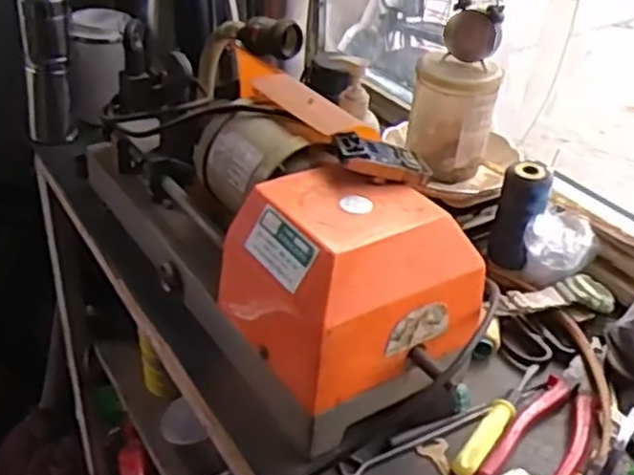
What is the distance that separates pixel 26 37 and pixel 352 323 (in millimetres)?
575

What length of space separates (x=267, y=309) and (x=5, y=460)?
0.929m

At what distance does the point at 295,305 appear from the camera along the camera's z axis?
1.667 feet

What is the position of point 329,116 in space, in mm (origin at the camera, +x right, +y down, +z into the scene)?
(10, -101, 614)

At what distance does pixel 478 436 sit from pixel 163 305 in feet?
0.966

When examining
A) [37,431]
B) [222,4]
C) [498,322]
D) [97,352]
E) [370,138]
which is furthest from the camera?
[37,431]

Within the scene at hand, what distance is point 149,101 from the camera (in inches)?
30.28

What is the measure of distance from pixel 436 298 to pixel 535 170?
0.208m

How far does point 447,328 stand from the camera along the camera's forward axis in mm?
560

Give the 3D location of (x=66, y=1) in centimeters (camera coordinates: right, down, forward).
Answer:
(-28.8, -27.1, 82.4)

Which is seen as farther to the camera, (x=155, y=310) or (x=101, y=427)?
(x=101, y=427)

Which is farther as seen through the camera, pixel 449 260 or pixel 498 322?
pixel 498 322

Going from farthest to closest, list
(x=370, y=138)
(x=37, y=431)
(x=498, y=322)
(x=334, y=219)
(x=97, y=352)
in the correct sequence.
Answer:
(x=37, y=431)
(x=97, y=352)
(x=498, y=322)
(x=370, y=138)
(x=334, y=219)

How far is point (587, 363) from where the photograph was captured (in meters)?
0.630

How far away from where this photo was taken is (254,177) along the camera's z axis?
0.584 metres

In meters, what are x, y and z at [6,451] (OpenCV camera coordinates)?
(-0.537, 0.369, 1.259)

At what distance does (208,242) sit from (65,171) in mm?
306

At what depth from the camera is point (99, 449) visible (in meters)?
1.287

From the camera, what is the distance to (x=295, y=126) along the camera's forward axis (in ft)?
2.000

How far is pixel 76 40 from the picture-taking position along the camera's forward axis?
0.850m

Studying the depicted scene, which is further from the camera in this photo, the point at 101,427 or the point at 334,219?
the point at 101,427

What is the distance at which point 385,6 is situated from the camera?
2434 millimetres

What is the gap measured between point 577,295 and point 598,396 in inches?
4.13
